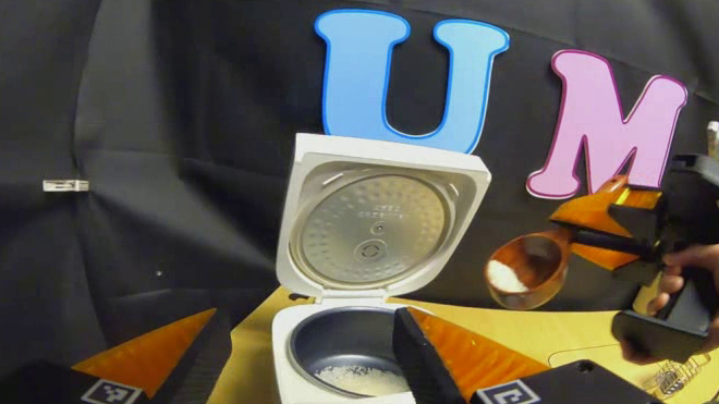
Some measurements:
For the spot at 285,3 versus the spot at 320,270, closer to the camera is the spot at 320,270.
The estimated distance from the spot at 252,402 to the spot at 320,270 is ten inches.
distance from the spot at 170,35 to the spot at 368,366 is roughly thirty-one inches
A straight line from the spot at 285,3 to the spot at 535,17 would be eighteen inches long.
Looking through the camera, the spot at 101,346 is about twenty-three inches away.
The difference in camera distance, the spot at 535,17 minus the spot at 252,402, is three inches.
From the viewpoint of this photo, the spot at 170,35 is twenty-two inches away.
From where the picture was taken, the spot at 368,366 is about nineteen inches away.
